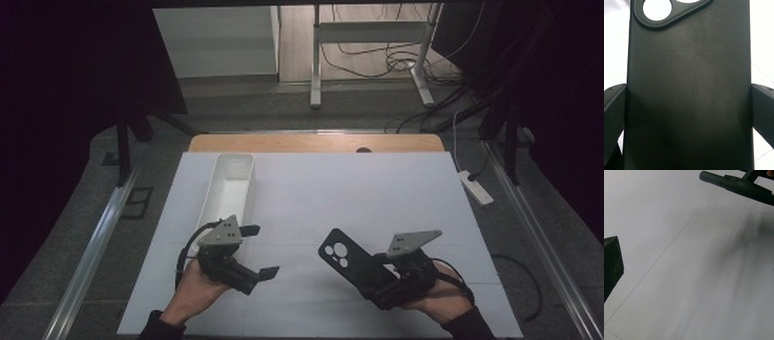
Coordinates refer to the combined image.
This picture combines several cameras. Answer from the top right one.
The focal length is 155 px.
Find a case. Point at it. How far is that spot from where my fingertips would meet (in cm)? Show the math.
Where the fingertips would meet: pixel (685, 93), depth ≈ 11.2 cm
Case: pixel (688, 88), depth ≈ 8.2 cm
Ahead = object depth − fingertip depth = 8.2 − 11.2 = -3.0 cm
Right of the fingertips ≈ -0.1 cm
Down from the fingertips ≈ -0.5 cm
Distance = √(ahead² + right² + down²) = √((-3.0)² + (-0.1)² + (-0.5)²) = 3.0 cm
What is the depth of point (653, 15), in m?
0.286
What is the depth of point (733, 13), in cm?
8.7
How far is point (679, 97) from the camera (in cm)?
8.2
